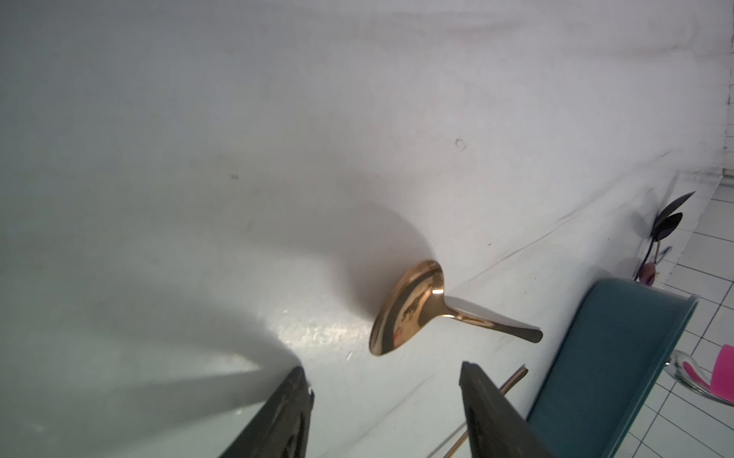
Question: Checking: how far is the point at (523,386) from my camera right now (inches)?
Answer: 10.2 in.

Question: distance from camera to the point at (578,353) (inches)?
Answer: 10.3 in.

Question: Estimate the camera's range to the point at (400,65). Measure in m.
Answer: 0.075 m.

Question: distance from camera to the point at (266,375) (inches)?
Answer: 3.5 in.

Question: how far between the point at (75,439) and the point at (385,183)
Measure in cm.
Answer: 10.1 cm.

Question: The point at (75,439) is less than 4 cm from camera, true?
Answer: No.

